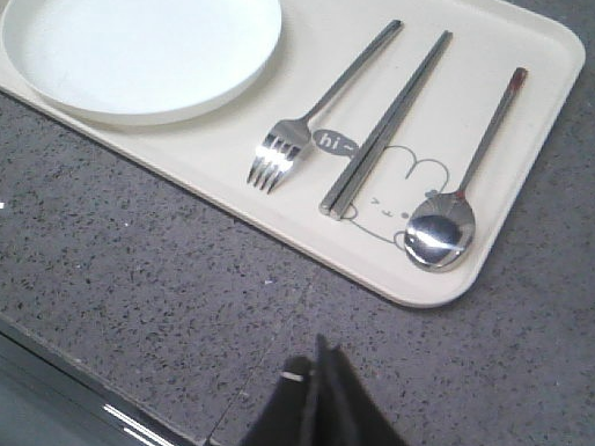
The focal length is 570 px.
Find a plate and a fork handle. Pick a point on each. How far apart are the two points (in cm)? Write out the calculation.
Plate: pixel (131, 51), depth: about 39.0 cm
Fork handle: pixel (396, 23), depth: about 42.0 cm
Difference in the image plane: about 18.7 cm
Depth difference = 42.0 - 39.0 = 3.0 cm
Straight-line distance = sqrt(difference in the image plane^2 + depth difference^2) = sqrt(18.7^2 + 3.0^2) = 18.9 cm
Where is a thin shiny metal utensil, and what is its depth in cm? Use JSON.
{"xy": [337, 202], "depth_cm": 33.4}
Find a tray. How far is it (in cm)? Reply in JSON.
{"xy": [333, 14], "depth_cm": 42.6}
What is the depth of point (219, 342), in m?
0.291
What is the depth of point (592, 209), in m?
0.346
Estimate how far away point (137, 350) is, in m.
0.286
